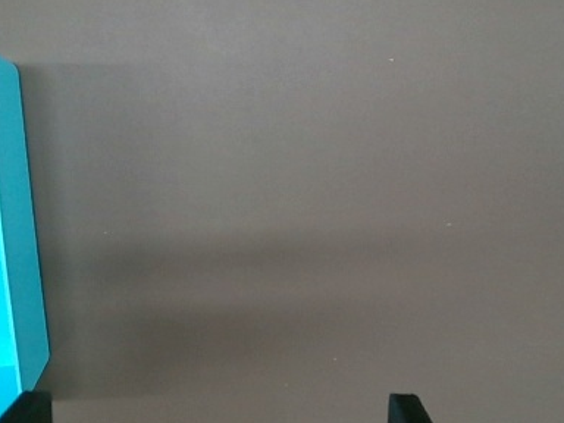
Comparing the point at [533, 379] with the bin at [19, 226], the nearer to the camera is the bin at [19, 226].
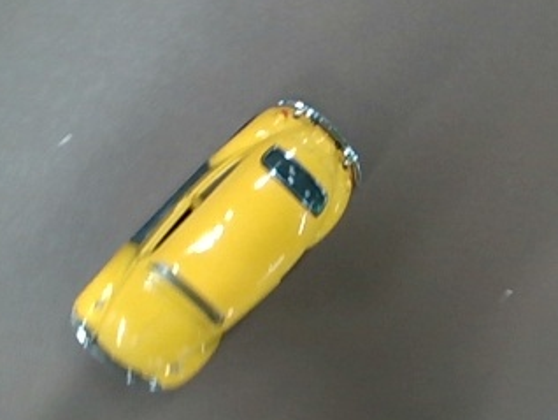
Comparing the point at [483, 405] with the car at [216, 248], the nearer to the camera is the car at [216, 248].
